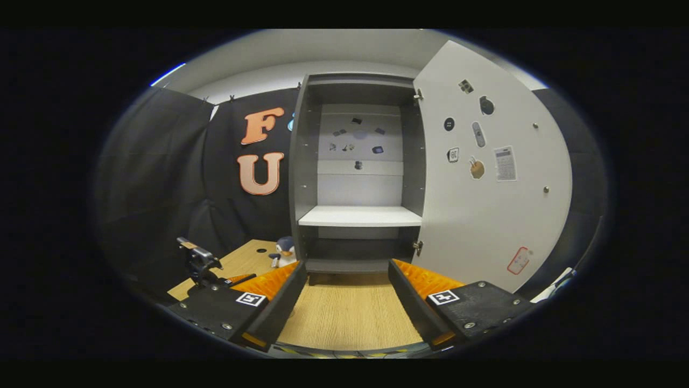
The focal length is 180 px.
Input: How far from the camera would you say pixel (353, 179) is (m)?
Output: Approximately 0.777 m.
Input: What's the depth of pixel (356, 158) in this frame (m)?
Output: Approximately 0.761 m.
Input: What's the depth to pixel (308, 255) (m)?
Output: Approximately 0.668 m.
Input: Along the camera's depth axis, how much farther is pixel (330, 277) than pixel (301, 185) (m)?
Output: Approximately 0.114 m.
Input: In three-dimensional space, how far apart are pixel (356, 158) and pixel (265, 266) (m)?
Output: Approximately 0.709 m.
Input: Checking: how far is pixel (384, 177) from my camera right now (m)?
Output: Approximately 0.770 m.
